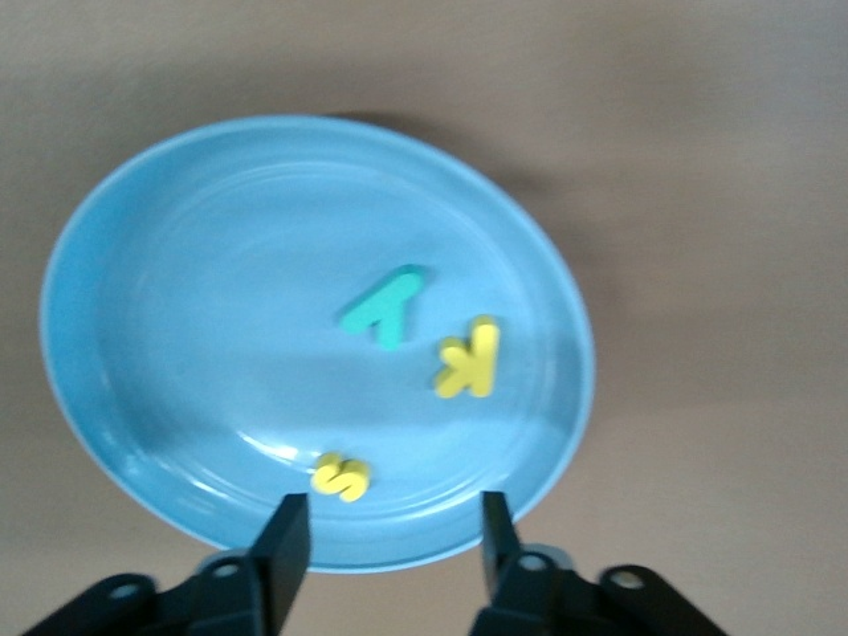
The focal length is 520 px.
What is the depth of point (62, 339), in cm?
18.1
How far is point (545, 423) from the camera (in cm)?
20.7
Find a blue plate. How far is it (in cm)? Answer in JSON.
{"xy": [207, 374], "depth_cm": 20.8}
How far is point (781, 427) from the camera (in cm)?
22.4
